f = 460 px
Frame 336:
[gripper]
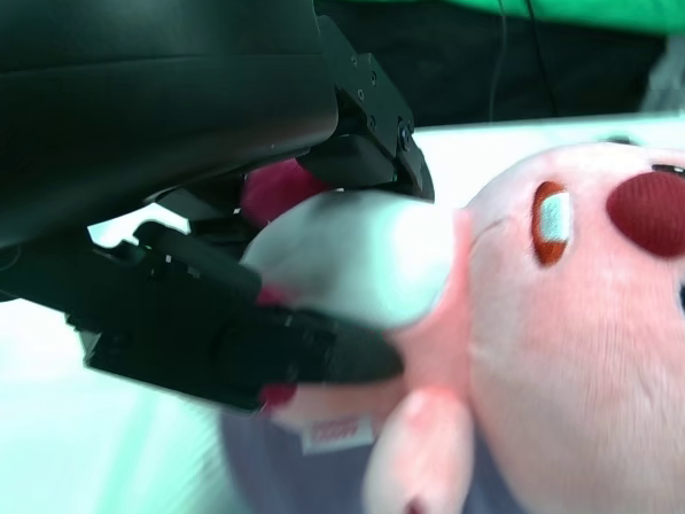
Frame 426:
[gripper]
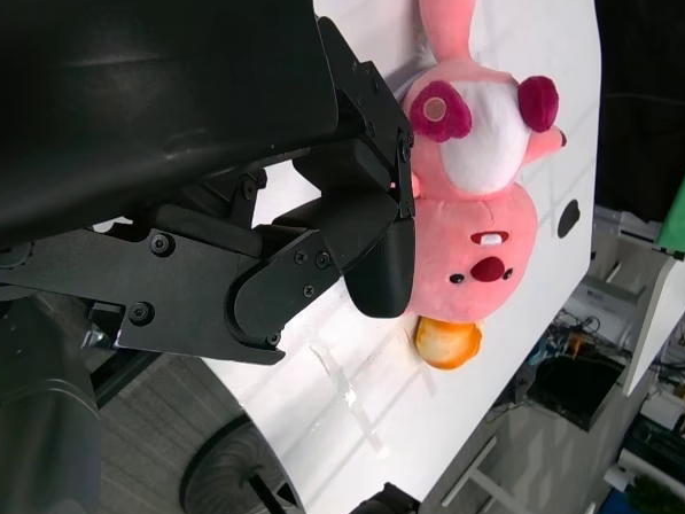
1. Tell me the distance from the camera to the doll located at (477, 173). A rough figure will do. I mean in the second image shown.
The camera's distance to the doll located at (477, 173) comes out to 281 millimeters.
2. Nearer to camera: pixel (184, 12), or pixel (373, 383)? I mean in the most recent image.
From the camera's viewpoint, the closer of pixel (184, 12) and pixel (373, 383) is pixel (184, 12).
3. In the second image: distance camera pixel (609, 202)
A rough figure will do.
The distance between the lens and pixel (609, 202) is 1005 millimeters.
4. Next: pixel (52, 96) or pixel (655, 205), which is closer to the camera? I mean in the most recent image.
Comparing pixel (52, 96) and pixel (655, 205), the smaller distance from the camera belongs to pixel (52, 96).
